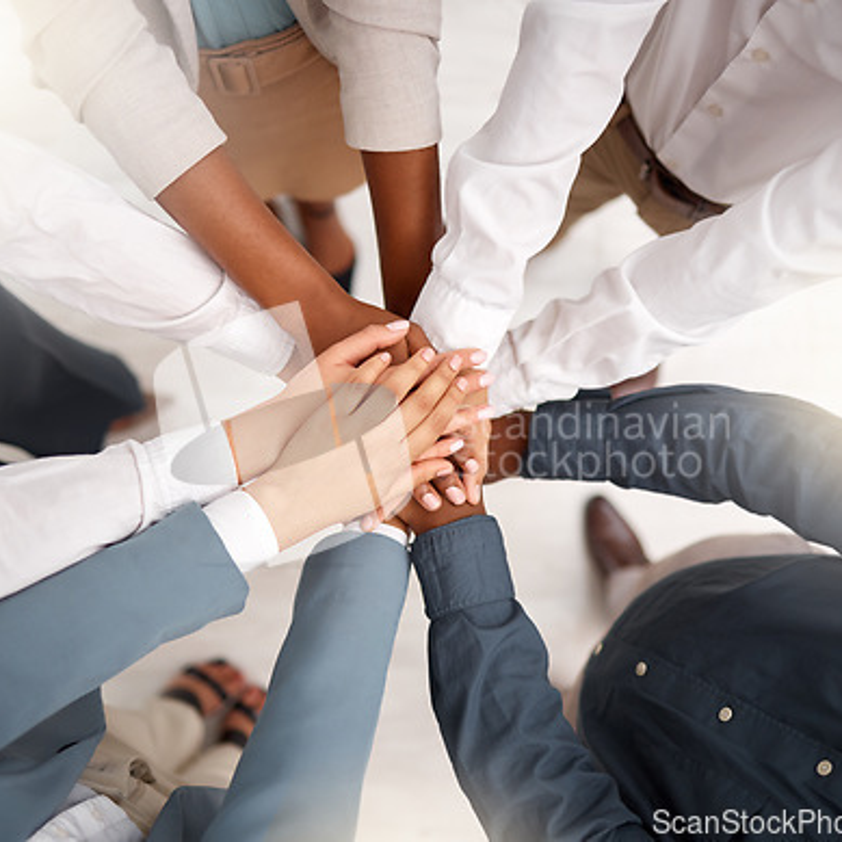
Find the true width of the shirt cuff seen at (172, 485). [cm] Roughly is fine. 6 cm
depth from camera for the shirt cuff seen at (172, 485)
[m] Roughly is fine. 0.58 m
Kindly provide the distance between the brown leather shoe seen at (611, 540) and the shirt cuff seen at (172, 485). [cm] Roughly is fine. 61 cm
